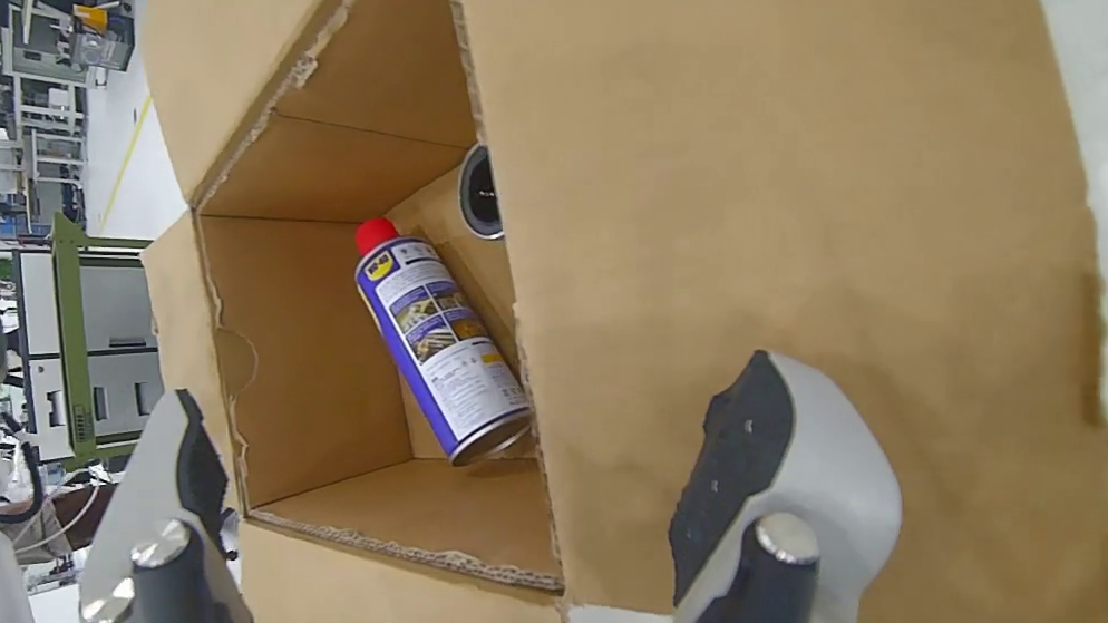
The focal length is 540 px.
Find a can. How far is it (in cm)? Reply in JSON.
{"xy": [452, 363], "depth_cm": 33.9}
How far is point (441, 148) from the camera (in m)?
0.35
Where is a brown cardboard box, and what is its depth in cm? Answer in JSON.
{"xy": [748, 57], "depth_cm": 11.6}
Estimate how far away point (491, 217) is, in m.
0.28
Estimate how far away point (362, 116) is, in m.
0.29
